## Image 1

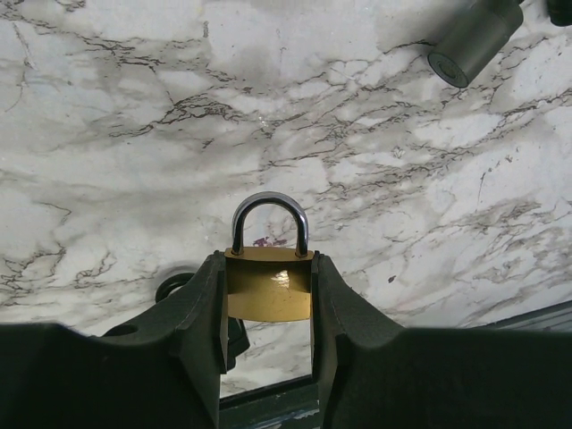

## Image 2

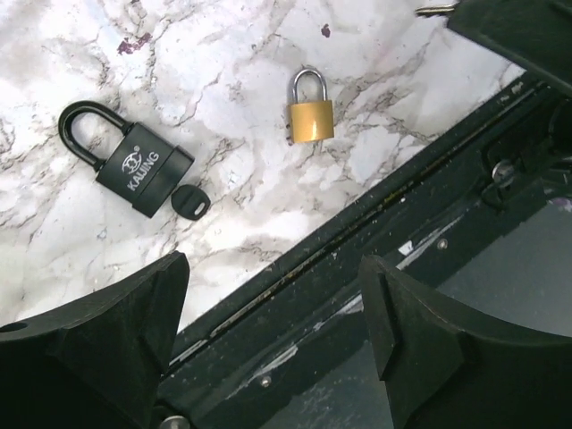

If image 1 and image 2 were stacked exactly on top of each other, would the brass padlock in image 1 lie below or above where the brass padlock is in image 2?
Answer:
Below.
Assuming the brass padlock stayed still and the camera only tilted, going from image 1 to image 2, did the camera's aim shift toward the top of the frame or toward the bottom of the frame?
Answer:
Toward the bottom of the frame.
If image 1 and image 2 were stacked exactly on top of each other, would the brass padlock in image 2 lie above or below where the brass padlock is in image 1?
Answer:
Above.
